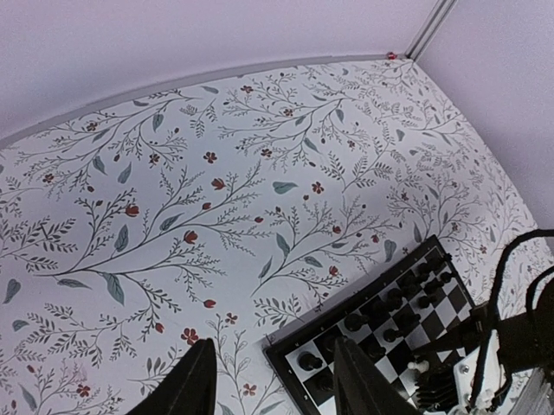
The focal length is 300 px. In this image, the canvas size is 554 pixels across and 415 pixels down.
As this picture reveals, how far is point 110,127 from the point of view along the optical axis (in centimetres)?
34.6

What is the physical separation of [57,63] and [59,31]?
4.8 cm

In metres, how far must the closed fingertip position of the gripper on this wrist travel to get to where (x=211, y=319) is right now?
0.20

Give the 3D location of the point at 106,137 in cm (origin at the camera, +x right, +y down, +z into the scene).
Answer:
(-21.9, -8.6, 33.7)

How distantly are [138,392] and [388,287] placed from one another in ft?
0.96

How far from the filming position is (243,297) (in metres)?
0.29

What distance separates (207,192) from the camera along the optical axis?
338mm

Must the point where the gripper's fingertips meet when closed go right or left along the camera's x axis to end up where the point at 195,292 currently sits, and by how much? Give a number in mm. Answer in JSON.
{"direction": "left", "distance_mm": 80}

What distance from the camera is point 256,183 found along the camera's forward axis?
359 millimetres

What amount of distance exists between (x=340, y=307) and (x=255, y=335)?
93 millimetres

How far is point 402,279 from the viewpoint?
326mm

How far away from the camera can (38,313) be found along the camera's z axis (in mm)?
224

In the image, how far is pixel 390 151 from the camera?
0.45 m

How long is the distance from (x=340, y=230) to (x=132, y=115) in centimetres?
31.7

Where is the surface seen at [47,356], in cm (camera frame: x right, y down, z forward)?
(-22.8, 15.4, 20.8)

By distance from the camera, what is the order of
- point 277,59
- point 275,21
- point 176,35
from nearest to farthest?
point 176,35 < point 275,21 < point 277,59

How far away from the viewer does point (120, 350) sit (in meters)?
0.24

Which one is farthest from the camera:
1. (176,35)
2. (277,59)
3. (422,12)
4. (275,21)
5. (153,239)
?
(422,12)

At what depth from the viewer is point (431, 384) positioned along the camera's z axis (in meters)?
0.17

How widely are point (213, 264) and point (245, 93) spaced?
0.867ft

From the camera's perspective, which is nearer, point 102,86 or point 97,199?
point 97,199

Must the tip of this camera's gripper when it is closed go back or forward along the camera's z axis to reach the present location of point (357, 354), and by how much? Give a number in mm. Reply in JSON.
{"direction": "back", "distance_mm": 17}

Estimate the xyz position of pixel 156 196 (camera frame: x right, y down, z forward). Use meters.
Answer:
(-0.135, -0.008, 0.319)

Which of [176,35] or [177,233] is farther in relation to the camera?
[176,35]

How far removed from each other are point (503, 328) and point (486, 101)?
60.0 cm

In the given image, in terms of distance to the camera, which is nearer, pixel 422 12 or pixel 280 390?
pixel 280 390

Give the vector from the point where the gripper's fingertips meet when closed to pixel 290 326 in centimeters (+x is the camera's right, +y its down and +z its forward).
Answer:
(1.6, 7.6, 19.6)
